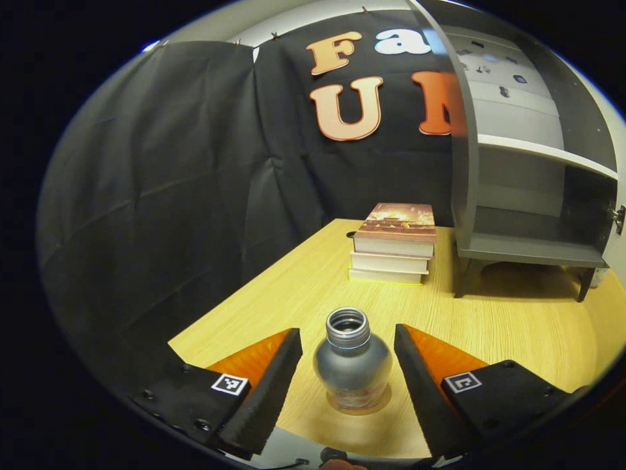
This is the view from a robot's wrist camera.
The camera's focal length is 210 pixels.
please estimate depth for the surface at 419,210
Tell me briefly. Somewhere near 50.8 centimeters.
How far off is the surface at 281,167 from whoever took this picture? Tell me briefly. 89.9 centimeters.
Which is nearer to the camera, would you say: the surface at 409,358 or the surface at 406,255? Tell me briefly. The nearer one is the surface at 409,358.
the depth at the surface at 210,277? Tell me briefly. 77.1 centimeters or so.
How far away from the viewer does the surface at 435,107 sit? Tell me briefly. The surface at 435,107 sits about 48.3 centimeters away.
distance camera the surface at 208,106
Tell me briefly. About 65.5 centimeters from the camera.
